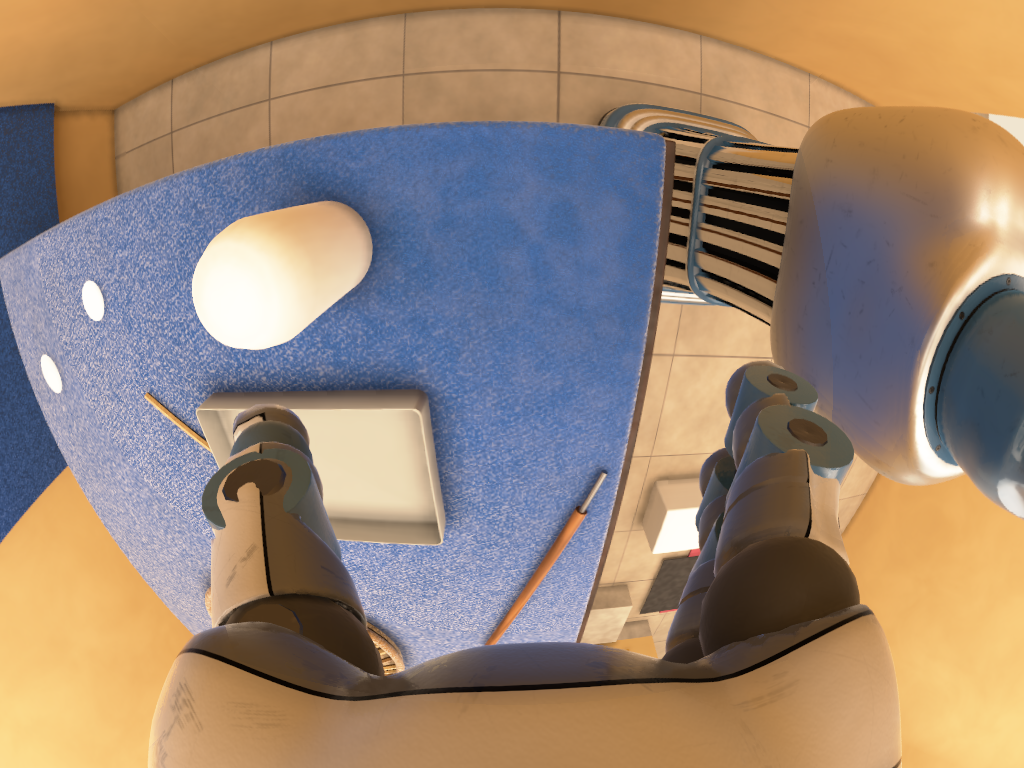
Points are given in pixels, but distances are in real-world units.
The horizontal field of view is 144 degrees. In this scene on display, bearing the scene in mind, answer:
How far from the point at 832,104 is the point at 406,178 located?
1.468m

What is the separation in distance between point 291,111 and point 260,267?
41.87 inches

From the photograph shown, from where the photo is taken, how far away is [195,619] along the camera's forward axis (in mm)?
872

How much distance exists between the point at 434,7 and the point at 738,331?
137.0 centimetres

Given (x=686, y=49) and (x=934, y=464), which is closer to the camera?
(x=934, y=464)

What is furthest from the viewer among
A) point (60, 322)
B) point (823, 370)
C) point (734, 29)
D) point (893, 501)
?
point (893, 501)

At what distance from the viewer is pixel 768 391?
84 mm

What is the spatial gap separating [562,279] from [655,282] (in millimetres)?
139

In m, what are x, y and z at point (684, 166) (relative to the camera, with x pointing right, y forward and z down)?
(0.311, 0.620, -0.393)

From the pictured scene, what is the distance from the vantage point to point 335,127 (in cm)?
91.5

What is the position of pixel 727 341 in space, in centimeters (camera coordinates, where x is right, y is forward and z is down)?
(73.4, 125.5, -14.5)

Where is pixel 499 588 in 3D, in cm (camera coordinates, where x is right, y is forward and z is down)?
(-2.3, 70.1, 38.4)

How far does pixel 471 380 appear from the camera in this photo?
1.618ft

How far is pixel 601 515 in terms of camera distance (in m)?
0.611

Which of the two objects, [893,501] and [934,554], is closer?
[934,554]

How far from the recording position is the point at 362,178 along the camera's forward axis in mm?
376

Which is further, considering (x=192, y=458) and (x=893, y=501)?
(x=893, y=501)

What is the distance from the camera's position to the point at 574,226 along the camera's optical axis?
0.409 metres

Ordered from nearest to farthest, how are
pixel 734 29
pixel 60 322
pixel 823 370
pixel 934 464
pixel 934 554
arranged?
1. pixel 934 464
2. pixel 823 370
3. pixel 60 322
4. pixel 734 29
5. pixel 934 554

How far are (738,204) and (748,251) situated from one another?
75 millimetres

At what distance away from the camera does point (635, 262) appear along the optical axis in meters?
0.428

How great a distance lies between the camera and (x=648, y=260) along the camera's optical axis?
1.400ft

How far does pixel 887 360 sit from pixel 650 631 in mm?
2393
